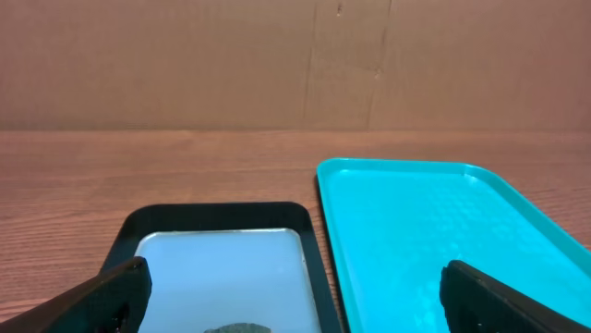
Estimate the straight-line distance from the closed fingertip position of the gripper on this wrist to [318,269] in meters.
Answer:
0.208

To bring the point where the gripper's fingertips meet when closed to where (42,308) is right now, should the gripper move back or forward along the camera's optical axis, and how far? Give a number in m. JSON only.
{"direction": "back", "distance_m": 0.033}

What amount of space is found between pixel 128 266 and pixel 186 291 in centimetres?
20.9

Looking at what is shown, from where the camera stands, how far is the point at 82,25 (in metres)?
0.478

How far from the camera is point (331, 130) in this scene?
0.641 metres

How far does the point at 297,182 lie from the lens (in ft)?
1.490

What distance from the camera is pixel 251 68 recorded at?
0.559 metres

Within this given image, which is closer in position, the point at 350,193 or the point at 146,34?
the point at 350,193

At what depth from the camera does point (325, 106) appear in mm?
623

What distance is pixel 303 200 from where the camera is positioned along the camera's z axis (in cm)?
41.5

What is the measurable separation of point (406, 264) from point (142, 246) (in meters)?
0.280

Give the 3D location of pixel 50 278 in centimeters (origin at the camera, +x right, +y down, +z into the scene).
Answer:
(-22.9, 10.3, 27.6)

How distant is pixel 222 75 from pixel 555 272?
56.1 cm

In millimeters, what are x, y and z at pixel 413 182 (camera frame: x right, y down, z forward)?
(184, 24, 471)

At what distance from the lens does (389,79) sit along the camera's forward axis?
2.029ft

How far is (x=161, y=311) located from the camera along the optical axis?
251 millimetres

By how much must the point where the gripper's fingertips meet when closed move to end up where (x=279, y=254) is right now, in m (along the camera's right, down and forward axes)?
(-0.017, 0.058, 0.222)

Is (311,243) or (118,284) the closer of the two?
(118,284)

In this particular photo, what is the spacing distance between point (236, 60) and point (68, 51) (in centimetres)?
27.5

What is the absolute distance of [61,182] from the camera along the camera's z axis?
0.405 meters

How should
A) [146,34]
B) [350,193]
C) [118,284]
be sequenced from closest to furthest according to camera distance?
[118,284] < [350,193] < [146,34]

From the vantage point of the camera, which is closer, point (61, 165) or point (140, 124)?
point (61, 165)

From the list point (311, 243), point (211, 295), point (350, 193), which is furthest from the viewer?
point (350, 193)

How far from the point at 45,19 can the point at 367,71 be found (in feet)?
1.817

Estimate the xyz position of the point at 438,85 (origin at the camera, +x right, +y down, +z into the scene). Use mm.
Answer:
(307, -178, 646)

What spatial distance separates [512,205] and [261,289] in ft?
1.268

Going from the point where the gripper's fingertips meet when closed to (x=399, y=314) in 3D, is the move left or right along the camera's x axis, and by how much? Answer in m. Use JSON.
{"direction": "right", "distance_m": 0.094}
